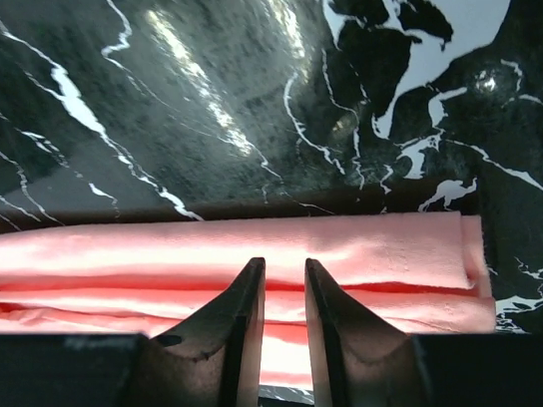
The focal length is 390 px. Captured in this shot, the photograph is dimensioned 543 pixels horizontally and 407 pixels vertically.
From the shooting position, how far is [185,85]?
127mm

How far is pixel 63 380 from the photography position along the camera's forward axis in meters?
0.03

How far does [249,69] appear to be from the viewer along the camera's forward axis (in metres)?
0.12

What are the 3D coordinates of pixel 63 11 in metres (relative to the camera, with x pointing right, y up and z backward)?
(-0.062, 0.057, -0.119)

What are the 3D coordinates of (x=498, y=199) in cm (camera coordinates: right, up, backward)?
(7.5, 0.1, -12.4)

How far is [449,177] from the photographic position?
0.406 ft

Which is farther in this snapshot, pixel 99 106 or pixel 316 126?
pixel 99 106

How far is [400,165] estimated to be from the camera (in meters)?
0.13

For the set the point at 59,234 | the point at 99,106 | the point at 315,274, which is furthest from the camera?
the point at 59,234

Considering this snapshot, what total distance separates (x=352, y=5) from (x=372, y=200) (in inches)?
2.71

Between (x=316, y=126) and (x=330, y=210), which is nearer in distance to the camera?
(x=316, y=126)

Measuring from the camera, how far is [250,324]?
0.11 meters

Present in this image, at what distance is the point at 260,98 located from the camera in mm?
122

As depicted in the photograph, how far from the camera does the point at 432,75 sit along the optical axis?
0.10m

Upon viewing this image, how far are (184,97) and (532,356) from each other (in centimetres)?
12.1

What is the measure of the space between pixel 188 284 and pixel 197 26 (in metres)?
0.14

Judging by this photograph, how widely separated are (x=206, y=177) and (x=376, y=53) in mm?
84

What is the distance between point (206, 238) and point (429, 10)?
0.12 meters

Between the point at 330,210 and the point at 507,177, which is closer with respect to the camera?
the point at 507,177

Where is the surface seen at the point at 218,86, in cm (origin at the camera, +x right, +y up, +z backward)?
(-1.6, 3.6, -12.3)

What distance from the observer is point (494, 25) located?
88mm

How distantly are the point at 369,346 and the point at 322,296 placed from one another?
0.121 feet

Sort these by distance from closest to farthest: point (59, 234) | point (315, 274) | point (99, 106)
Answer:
1. point (315, 274)
2. point (99, 106)
3. point (59, 234)
